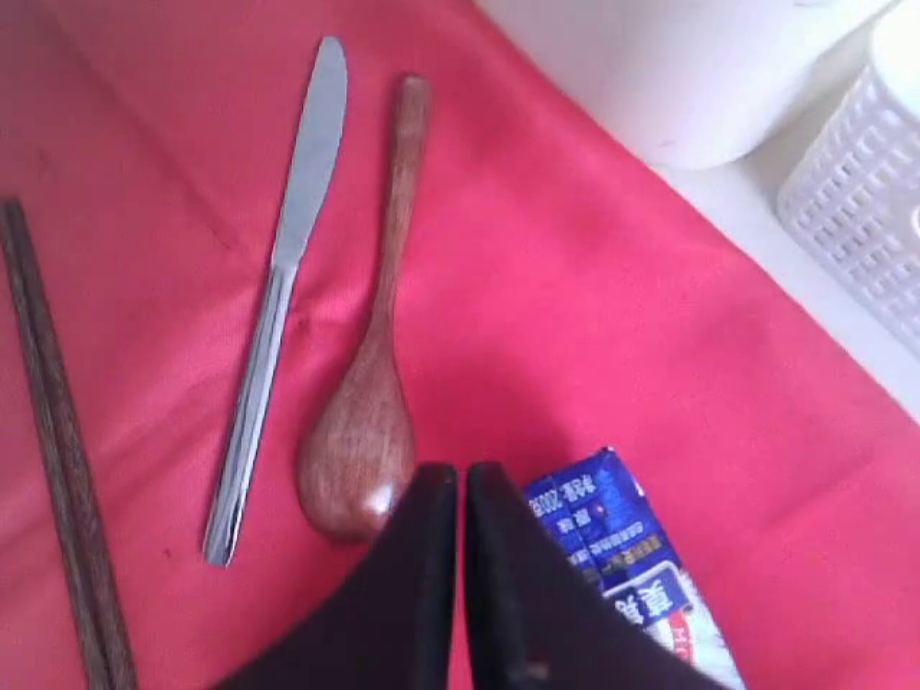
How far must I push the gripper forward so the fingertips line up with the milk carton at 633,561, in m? 0.052
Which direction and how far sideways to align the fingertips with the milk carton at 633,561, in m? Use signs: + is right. 0.048
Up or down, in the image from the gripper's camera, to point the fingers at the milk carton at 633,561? down
